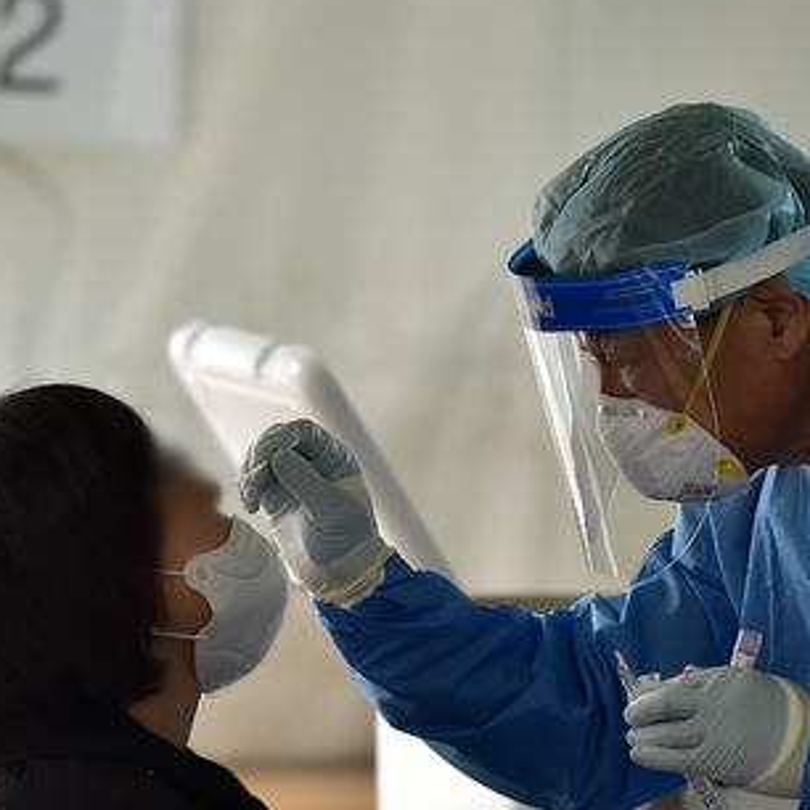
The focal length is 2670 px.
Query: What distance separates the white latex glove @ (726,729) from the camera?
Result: around 200 centimeters
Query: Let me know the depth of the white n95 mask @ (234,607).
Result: around 217 centimeters
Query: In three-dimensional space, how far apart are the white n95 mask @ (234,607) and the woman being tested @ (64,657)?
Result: around 18 centimeters
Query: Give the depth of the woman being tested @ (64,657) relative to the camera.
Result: around 204 centimeters
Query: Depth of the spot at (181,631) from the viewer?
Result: around 215 centimeters
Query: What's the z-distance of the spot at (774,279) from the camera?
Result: around 213 centimeters
